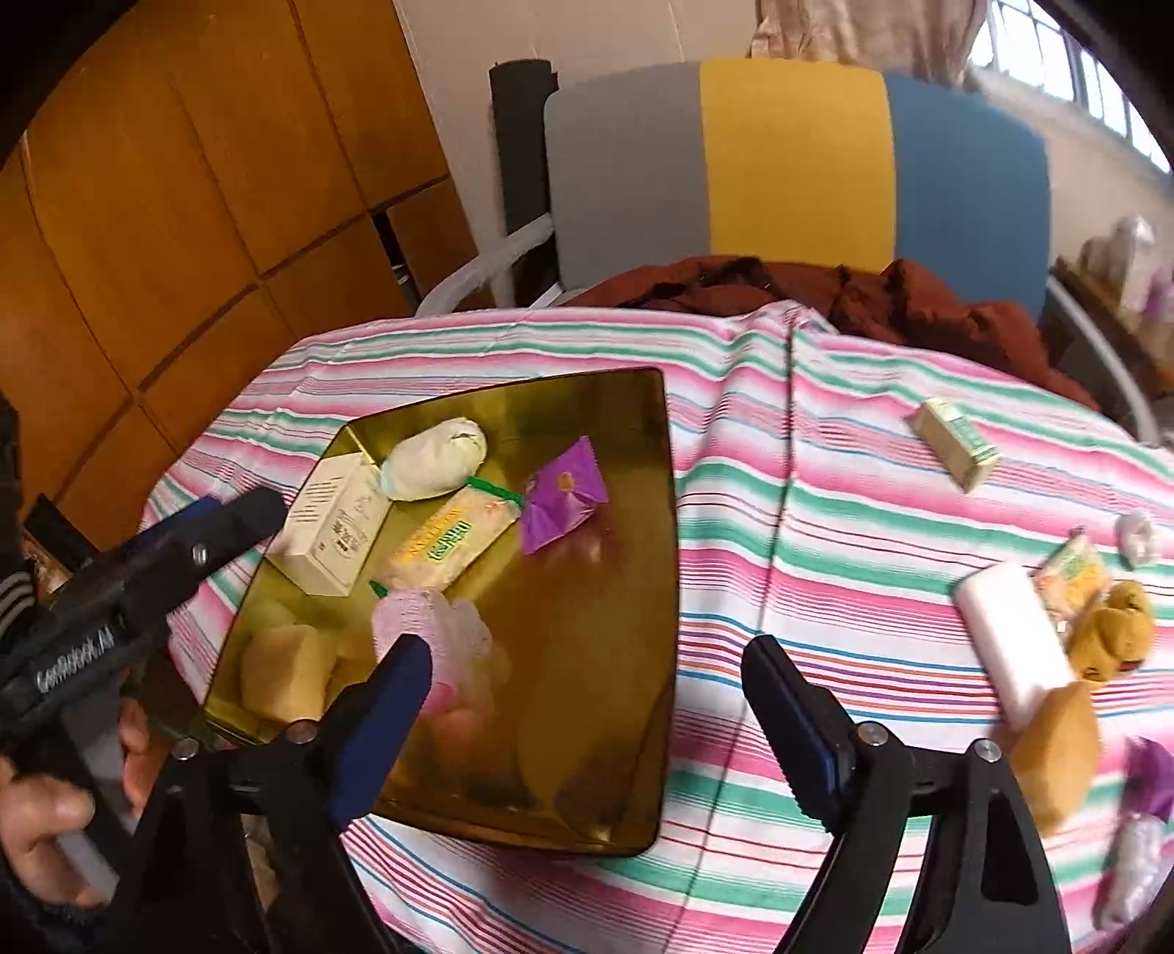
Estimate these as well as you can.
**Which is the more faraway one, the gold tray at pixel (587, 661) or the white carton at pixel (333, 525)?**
Looks like the white carton.

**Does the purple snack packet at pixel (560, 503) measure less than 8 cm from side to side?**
Yes

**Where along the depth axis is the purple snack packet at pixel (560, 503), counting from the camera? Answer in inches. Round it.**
Around 10 in.

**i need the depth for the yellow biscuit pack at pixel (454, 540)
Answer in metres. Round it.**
Roughly 0.27 m.

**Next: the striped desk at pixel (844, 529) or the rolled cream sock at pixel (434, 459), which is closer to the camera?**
Going with the striped desk.

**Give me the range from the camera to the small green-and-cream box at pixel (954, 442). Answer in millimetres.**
About 237 mm.

